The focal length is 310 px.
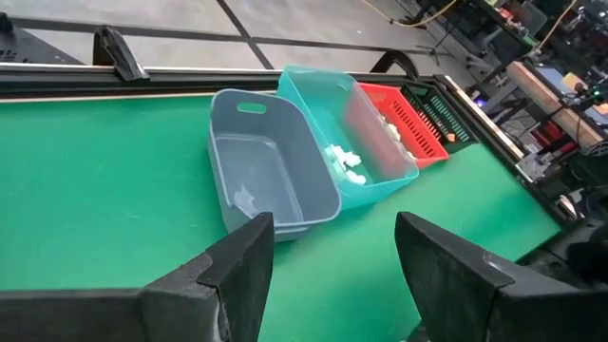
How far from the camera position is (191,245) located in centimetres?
25.9

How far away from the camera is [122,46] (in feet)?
1.009

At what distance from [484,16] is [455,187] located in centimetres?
476.2

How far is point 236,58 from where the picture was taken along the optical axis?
1.938 metres

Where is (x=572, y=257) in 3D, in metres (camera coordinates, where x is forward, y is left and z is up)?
(0.246, -0.214, -0.068)

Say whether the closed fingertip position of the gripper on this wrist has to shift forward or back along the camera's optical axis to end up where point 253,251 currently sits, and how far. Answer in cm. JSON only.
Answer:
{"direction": "back", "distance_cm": 3.0}

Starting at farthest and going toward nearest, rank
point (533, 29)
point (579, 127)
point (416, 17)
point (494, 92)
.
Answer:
point (416, 17)
point (533, 29)
point (494, 92)
point (579, 127)

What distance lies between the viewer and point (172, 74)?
0.345m

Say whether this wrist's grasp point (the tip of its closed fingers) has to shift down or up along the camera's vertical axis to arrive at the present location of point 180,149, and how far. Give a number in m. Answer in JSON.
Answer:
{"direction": "up", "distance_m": 0.044}

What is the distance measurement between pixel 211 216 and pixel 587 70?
4423 mm

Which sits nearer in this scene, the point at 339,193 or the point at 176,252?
the point at 176,252

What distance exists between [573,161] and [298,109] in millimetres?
615

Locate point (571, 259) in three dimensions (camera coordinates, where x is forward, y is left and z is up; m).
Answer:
(0.246, -0.213, -0.069)

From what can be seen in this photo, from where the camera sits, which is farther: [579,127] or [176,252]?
[579,127]

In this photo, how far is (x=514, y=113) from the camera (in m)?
2.717

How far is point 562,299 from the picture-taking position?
0.146 ft

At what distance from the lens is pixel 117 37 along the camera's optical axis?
12.15 inches

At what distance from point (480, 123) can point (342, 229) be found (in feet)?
2.061

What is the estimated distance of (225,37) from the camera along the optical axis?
2.022 meters

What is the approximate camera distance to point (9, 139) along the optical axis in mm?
236

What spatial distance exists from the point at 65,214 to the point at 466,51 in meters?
5.331

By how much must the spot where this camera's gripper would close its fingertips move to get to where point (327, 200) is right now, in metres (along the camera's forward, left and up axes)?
(0.193, -0.010, -0.007)

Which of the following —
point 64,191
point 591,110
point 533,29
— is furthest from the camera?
point 533,29

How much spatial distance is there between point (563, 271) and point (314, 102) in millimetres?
345

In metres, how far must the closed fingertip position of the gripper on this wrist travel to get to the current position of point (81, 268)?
0.201

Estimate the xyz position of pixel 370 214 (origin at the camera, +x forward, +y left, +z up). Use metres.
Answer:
(0.393, -0.080, -0.051)

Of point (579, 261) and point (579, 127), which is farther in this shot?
point (579, 127)
